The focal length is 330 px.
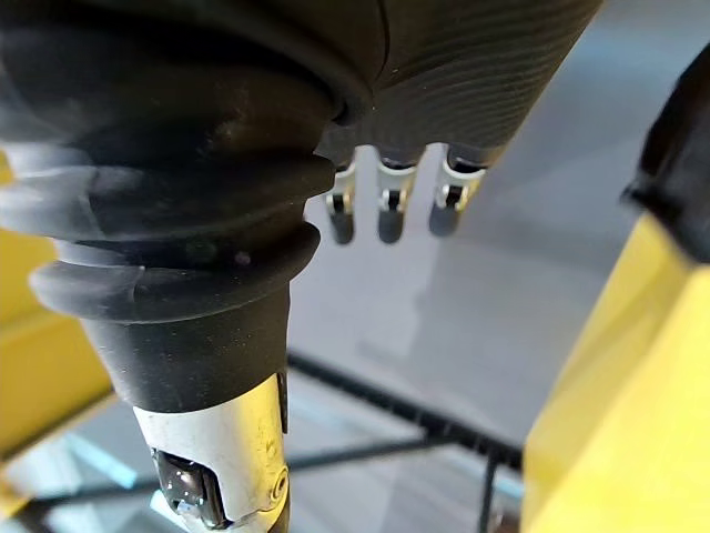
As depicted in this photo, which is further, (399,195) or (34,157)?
(399,195)

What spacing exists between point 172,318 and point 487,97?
76 millimetres

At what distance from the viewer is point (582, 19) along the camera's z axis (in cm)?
5.9

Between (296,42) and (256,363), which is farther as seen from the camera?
(256,363)

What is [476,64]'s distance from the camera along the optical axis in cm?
6.3

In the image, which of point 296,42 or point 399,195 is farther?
point 399,195

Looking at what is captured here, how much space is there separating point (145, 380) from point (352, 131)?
0.07 meters

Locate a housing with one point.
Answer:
(678, 139)

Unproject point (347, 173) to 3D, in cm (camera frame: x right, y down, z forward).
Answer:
(0.1, -4.4, 13.8)

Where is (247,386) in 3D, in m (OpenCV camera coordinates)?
(-0.025, 0.027, 0.086)

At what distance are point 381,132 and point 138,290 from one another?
61 millimetres

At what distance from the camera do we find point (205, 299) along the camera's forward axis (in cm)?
6.0

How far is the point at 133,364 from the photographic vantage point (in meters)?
0.07

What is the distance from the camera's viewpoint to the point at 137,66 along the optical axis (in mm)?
40

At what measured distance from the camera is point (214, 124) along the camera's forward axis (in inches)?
1.93

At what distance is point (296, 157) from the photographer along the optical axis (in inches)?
2.45

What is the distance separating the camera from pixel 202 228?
0.05 m

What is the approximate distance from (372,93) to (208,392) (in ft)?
0.25
